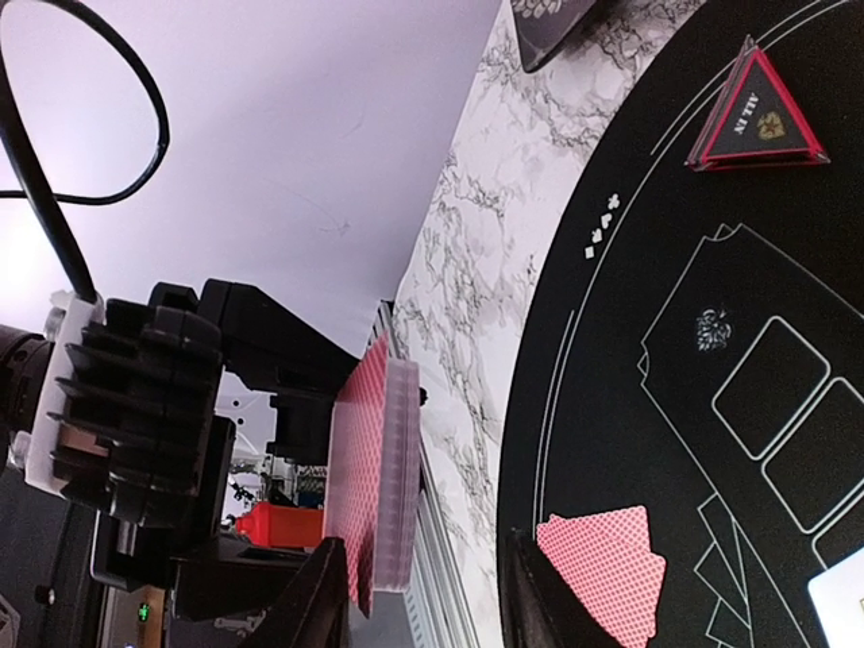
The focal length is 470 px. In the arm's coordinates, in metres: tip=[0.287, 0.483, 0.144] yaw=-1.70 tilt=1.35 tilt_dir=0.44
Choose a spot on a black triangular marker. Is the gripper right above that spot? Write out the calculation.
Black triangular marker: pixel (758, 127)
Going straight down, the gripper lands at: (739, 517)
Gap right in the image ≈ 0.070 m
Gap up in the image ≈ 0.135 m
Image right, in the arm's axes = (cos(yaw), sin(yaw)) = (cos(-1.70), sin(-1.70)) = (-0.129, -0.992)
Image up, in the arm's axes = (-sin(yaw), cos(yaw)) = (0.992, -0.129)
Move = gap right × image right + gap up × image up = 0.070 × (-0.129, -0.992) + 0.135 × (0.992, -0.129) = (0.125, -0.087) m
New position = tip + move = (0.287, 0.483) + (0.125, -0.087) = (0.412, 0.396) m
Length of the move = √(0.125² + (-0.087)²) = 0.152 m
Lined up (within 0.02 m)? 0.152 ≥ 0.02, so no
